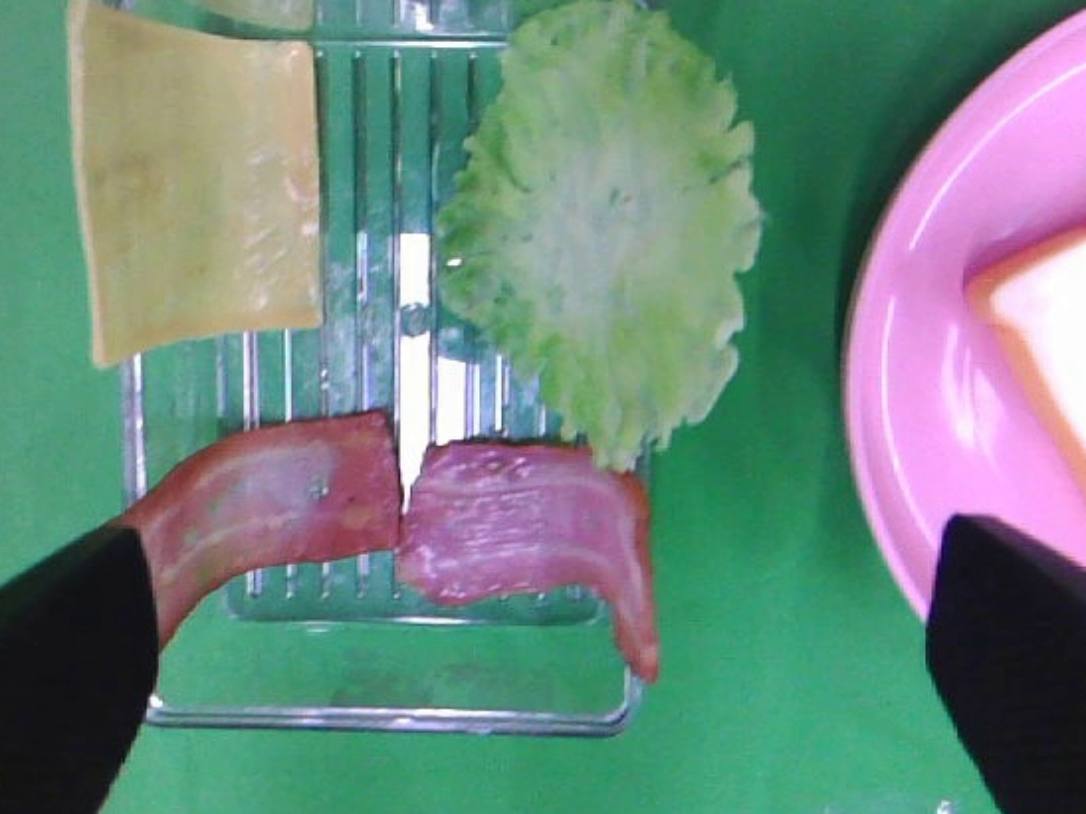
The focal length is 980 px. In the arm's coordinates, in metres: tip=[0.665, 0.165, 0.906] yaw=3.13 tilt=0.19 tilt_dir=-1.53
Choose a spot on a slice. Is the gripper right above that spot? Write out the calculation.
Slice: at (195, 123)
Spot straight below the gripper: (536, 344)
Offset right in the picture ≈ -0.091 m
Offset up in the picture ≈ 0.060 m
Picture right, in the arm's axes = (cos(yaw), sin(yaw)) = (cos(3.13), sin(3.13)) = (-1.000, 0.012)
Picture up, in the arm's axes = (-sin(yaw), cos(yaw)) = (-0.012, -1.000)
Move = offset right · picture right + offset up · picture up = -0.091 · (-1.000, 0.012) + 0.060 · (-0.012, -1.000) = (0.090, -0.061) m
Goal = tip + move = (0.665, 0.165) + (0.090, -0.061) = (0.755, 0.104) m
Distance to move = √(0.090² + (-0.061)²) = 0.109 m
Lined up (within 0.02 m)? 0.109 ≥ 0.02, so no
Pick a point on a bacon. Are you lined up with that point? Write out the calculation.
Bacon: at (288, 494)
Spot straight below the gripper: (536, 344)
Offset right in the picture ≈ -0.073 m
Offset up in the picture ≈ -0.048 m
Picture right, in the arm's axes = (cos(yaw), sin(yaw)) = (cos(3.13), sin(3.13)) = (-1.000, 0.012)
Picture up, in the arm's axes = (-sin(yaw), cos(yaw)) = (-0.012, -1.000)
Move = offset right · picture right + offset up · picture up = -0.073 · (-1.000, 0.012) + (-0.048) · (-0.012, -1.000) = (0.074, 0.047) m
Goal = tip + move = (0.665, 0.165) + (0.074, 0.047) = (0.739, 0.212) m
Distance to move = √(0.074² + 0.047²) = 0.088 m
Lined up (within 0.02 m)? 0.088 ≥ 0.02, so no
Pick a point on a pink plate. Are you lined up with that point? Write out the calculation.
Pink plate: at (1071, 127)
Spot straight below the gripper: (536, 344)
Offset right in the picture ≈ 0.146 m
Offset up in the picture ≈ 0.065 m
Picture right, in the arm's axes = (cos(yaw), sin(yaw)) = (cos(3.13), sin(3.13)) = (-1.000, 0.012)
Picture up, in the arm's axes = (-sin(yaw), cos(yaw)) = (-0.012, -1.000)
Move = offset right · picture right + offset up · picture up = 0.146 · (-1.000, 0.012) + 0.065 · (-0.012, -1.000) = (-0.147, -0.063) m
Goal = tip + move = (0.665, 0.165) + (-0.147, -0.063) = (0.518, 0.102) m
Distance to move = √((-0.147)² + (-0.063)²) = 0.160 m
Lined up (within 0.02 m)? 0.160 ≥ 0.02, so no
